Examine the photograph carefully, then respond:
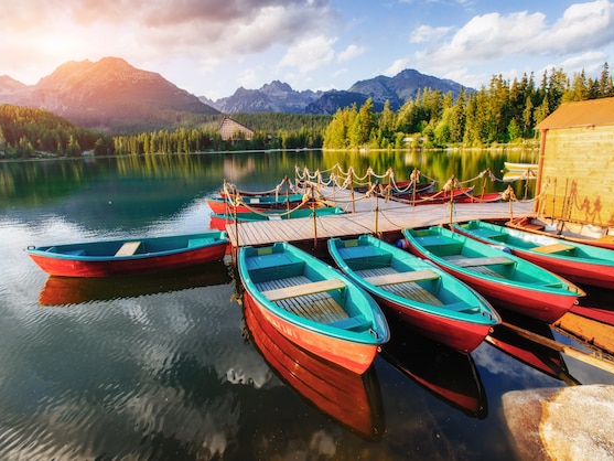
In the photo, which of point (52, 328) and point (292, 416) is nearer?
point (292, 416)

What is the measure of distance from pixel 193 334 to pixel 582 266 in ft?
42.7

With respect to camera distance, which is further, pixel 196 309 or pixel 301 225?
pixel 301 225

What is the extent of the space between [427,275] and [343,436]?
5.41 metres

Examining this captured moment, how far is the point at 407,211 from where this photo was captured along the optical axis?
67.6 ft

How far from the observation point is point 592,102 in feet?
50.5

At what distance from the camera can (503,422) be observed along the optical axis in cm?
670

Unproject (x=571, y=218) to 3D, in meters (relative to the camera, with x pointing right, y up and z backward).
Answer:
(12.42, 0.54, -15.60)

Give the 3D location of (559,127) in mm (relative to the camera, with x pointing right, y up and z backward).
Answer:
(11659, 4759, -15350)

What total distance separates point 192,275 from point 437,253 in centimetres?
1062

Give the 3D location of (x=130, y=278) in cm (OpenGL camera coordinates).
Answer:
(-768, -209, -1463)

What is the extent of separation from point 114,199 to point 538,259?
125 feet

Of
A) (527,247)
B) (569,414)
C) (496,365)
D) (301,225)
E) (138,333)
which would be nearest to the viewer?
(569,414)

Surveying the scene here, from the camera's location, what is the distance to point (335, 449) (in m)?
6.26

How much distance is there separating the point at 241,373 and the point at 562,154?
1699cm

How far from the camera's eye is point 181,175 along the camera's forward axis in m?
57.6

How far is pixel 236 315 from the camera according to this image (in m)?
11.5

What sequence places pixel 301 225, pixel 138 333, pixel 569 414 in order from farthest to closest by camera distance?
pixel 301 225 > pixel 138 333 > pixel 569 414

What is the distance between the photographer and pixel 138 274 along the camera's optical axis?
1450 centimetres

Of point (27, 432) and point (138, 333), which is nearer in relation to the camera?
point (27, 432)

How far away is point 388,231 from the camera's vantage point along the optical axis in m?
16.5

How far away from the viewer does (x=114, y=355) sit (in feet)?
31.0

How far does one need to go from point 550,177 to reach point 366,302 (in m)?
13.7
